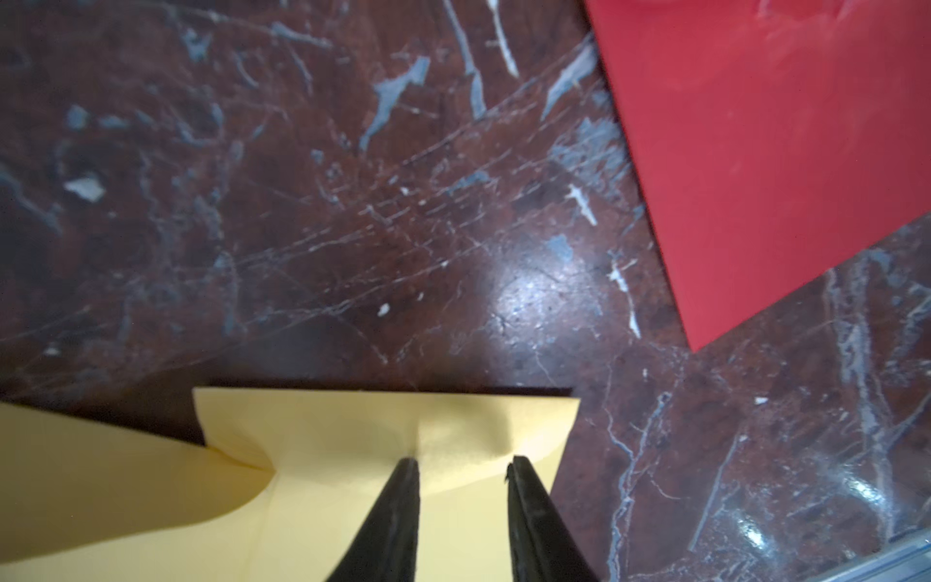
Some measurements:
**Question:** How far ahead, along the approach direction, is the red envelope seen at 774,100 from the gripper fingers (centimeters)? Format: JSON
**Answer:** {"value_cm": 2.6}

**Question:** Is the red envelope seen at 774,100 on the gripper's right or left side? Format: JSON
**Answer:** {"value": "right"}

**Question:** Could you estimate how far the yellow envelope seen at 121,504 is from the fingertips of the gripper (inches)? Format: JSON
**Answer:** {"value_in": 3.1}

